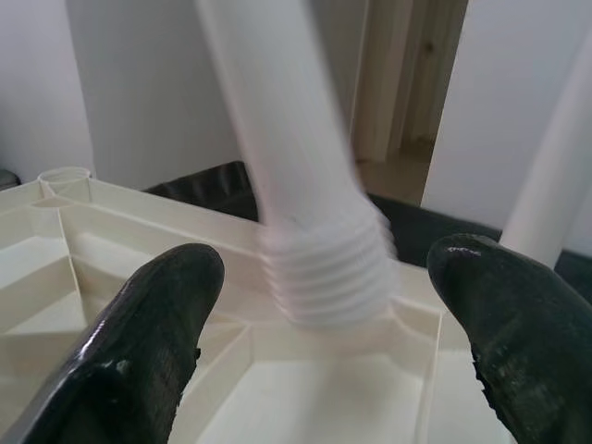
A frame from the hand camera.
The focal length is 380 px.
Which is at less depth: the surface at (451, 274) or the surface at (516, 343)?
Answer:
The surface at (516, 343).
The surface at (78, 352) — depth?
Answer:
About 5.8 centimetres.
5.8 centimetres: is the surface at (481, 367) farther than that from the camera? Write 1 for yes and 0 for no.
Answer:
1
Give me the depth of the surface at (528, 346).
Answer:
About 6.4 centimetres.
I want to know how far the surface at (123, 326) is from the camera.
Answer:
About 6.1 centimetres.
